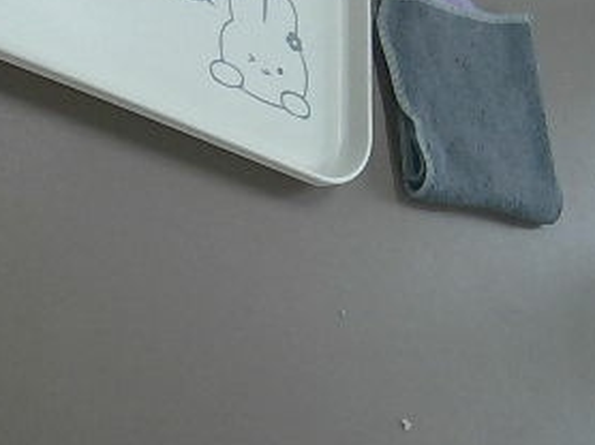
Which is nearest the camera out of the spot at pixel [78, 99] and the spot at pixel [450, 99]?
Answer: the spot at pixel [78, 99]
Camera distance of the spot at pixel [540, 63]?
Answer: 63.6 cm
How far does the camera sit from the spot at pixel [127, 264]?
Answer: 38.1 cm
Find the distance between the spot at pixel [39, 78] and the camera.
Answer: 37.8 cm
